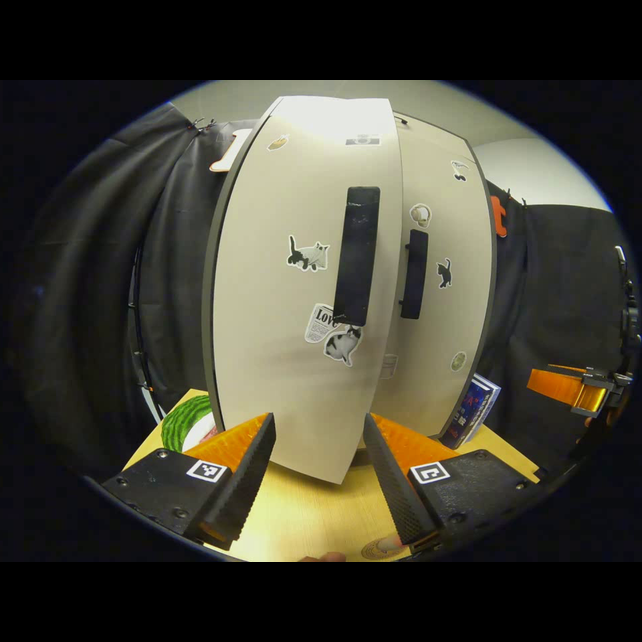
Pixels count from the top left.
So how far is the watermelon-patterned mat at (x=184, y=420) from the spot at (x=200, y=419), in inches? 1.5 in
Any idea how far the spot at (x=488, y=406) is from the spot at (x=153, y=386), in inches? 39.8 in
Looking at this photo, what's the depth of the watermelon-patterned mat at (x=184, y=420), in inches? 14.0 in
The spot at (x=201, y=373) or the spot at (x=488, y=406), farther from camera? the spot at (x=201, y=373)
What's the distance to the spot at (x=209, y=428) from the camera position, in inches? 15.4 in
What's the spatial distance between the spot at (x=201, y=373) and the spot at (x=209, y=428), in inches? 12.6 in
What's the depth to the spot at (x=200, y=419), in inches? 15.0 in
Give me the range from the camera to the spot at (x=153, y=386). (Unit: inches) 21.7 in
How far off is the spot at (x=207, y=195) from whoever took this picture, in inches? 21.1 in
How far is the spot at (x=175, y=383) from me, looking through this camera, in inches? 24.1 in
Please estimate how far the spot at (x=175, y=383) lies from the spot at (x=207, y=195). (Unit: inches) 29.5 in
